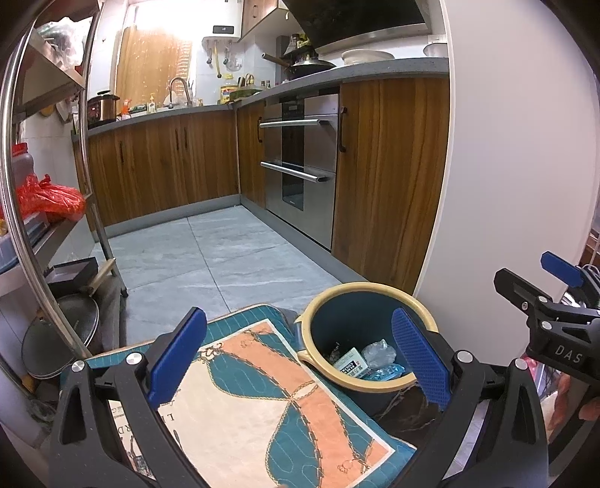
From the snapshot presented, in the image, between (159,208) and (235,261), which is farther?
(159,208)

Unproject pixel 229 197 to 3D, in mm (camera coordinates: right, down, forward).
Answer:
(-518, -377, 1684)

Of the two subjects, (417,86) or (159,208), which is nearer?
(417,86)

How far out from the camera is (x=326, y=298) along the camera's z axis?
0.457 m

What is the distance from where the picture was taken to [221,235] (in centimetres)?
129.7

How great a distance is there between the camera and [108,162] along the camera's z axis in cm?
106.1

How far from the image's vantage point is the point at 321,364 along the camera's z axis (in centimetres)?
31.2

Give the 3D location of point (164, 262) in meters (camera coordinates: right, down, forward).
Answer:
(-0.673, 0.082, 1.029)

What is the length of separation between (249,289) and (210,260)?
1.022 feet

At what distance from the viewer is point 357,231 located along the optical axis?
0.757 meters

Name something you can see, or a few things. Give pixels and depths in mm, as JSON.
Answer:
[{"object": "steel oven", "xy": [300, 165], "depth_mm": 937}, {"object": "grey floor tiles", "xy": [225, 259], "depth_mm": 1071}, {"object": "patterned mat", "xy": [263, 405], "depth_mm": 277}]

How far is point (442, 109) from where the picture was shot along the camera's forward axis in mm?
380

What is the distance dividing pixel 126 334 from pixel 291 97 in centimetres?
116.7

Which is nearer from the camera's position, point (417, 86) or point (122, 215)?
point (417, 86)

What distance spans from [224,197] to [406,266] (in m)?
1.429

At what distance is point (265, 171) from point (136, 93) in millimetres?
1537

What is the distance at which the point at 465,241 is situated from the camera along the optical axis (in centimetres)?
34.5

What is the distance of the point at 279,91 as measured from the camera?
0.866 meters
